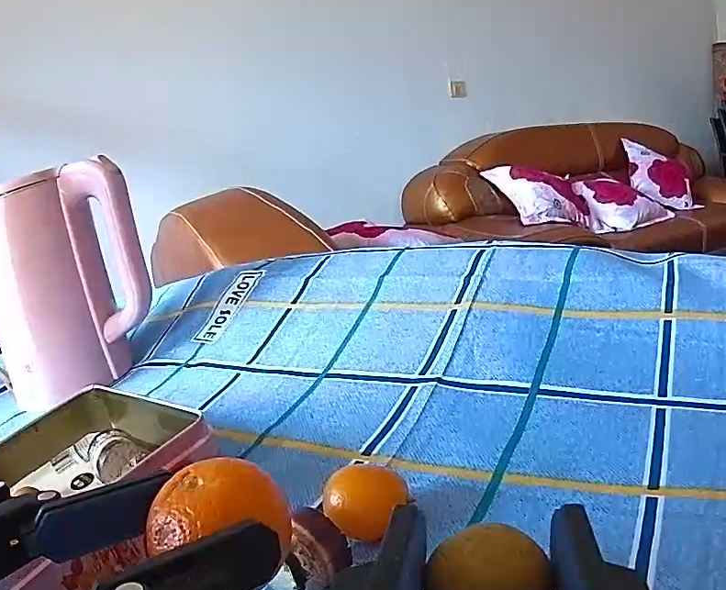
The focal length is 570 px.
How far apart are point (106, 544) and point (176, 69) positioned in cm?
246.2

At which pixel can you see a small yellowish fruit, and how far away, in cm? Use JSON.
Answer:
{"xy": [487, 581], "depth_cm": 9.7}

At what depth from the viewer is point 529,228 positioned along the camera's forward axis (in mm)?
2162

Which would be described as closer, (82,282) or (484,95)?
(82,282)

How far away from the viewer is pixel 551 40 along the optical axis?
295.2 centimetres

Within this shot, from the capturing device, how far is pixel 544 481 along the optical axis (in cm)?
25.3

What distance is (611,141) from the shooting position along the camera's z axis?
2900 millimetres

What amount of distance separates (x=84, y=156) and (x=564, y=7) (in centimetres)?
269.7

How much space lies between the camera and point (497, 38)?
9.254ft

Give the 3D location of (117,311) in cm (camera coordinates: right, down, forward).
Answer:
(-24.4, 0.9, 52.3)

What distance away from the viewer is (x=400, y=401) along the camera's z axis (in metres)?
0.353

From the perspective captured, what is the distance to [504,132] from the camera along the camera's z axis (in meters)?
2.812

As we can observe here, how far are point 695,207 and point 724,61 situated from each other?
1907 millimetres

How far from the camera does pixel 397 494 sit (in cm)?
23.5

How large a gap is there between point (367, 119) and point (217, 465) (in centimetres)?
264.1

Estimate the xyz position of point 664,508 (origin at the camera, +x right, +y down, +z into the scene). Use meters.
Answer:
(0.132, 0.094, 0.211)

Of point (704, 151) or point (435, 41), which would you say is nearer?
point (435, 41)
